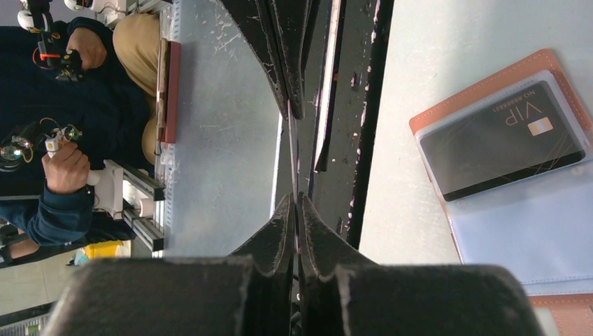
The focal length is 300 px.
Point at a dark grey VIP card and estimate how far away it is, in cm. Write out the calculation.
Pixel: (511, 141)
Endpoints: (483, 108), (516, 180)
Size in pixels = √((516 - 483)² + (180 - 108)²) = 79 px
Physical size ≈ 5.4 cm
Depth = focal length × physical size / size in pixels = 300 × 5.4 / 79 = 20.5 cm
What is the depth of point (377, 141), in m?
0.289
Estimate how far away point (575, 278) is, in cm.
17.7
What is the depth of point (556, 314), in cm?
19.6
